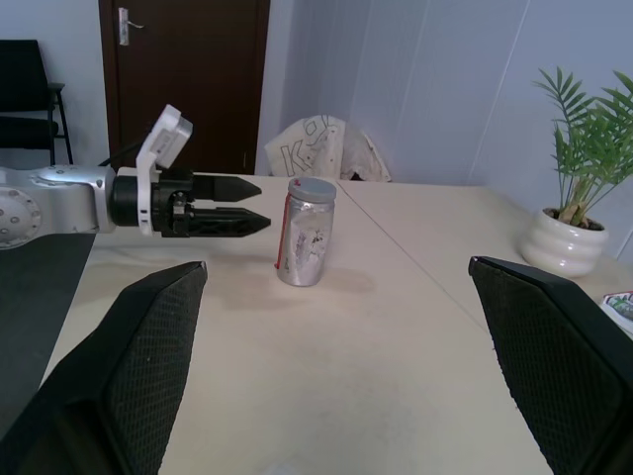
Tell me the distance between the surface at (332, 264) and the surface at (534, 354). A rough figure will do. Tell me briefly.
About 41 cm.
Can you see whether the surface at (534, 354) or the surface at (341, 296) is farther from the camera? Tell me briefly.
That's the surface at (341, 296).
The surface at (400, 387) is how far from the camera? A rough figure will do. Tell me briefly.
The depth is 32 cm.
